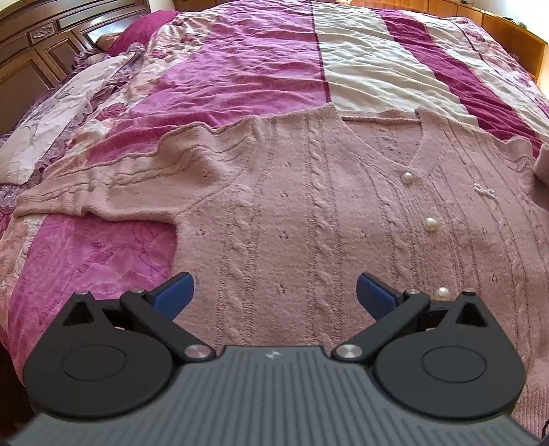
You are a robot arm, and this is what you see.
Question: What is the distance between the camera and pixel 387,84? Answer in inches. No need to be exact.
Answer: 17 inches

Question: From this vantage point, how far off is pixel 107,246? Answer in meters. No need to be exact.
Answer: 0.24 meters

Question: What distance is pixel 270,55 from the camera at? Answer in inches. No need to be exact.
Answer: 24 inches

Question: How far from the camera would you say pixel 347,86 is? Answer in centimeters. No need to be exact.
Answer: 42 centimeters

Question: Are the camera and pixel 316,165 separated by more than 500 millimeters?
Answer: no

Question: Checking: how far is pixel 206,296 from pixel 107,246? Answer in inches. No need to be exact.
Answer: 6 inches

